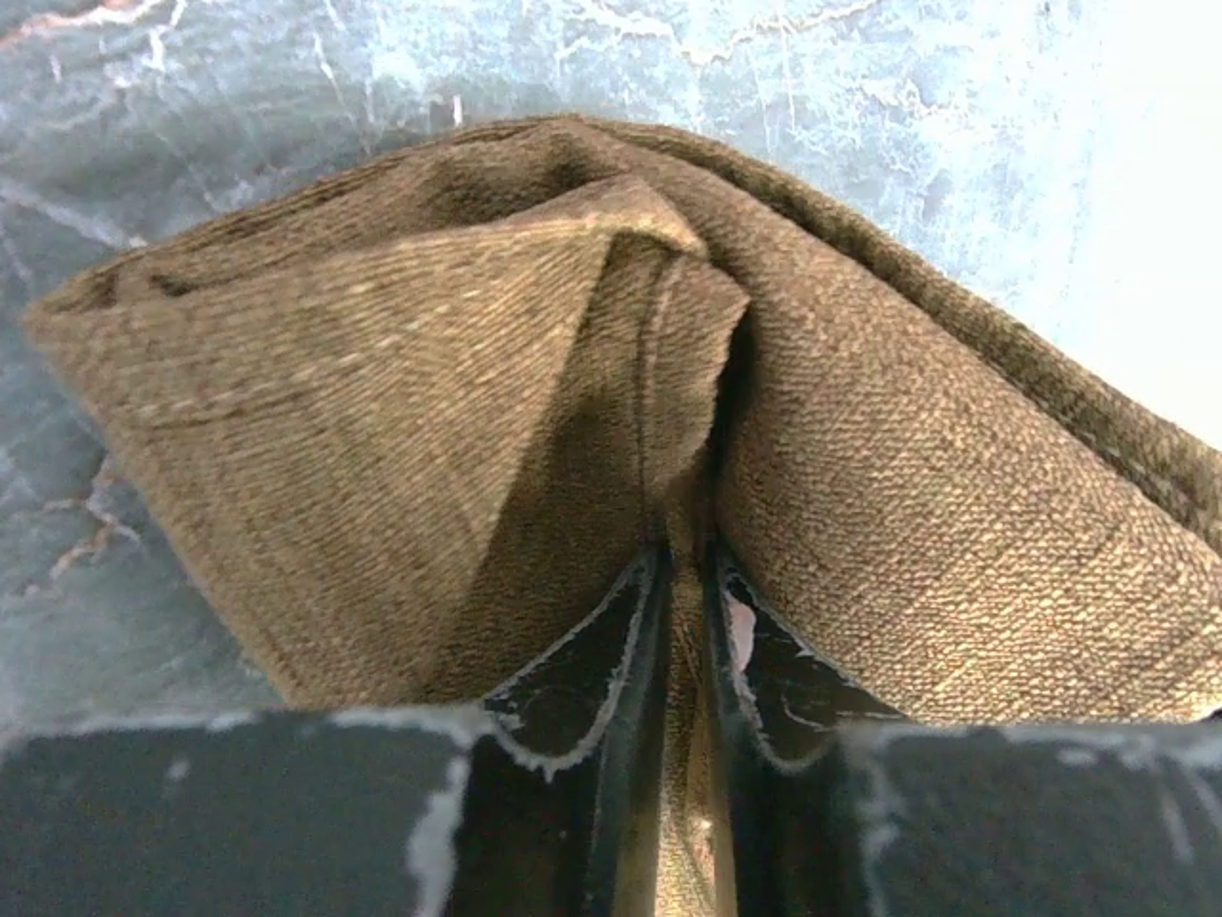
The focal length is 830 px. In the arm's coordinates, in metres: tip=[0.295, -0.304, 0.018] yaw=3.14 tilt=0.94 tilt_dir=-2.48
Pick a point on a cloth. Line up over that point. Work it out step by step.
Cloth: at (558, 344)
Going straight down, the gripper lands at: (645, 548)
Gap right in the image: about -0.037 m
Gap up in the image: about 0.049 m
Image right, in the arm's axes = (cos(yaw), sin(yaw)) = (cos(3.14), sin(3.14)) = (-1.000, 0.002)
Image up, in the arm's axes = (-sin(yaw), cos(yaw)) = (-0.002, -1.000)
Move = gap right * image right + gap up * image up = -0.037 * (-1.000, 0.002) + 0.049 * (-0.002, -1.000) = (0.037, -0.049) m
New position = tip + move = (0.295, -0.304) + (0.037, -0.049) = (0.332, -0.353) m
Distance to move = sqrt(0.037^2 + (-0.049)^2) = 0.061 m
Lined up before the move (within 0.02 m)? 0.061 >= 0.02, so no
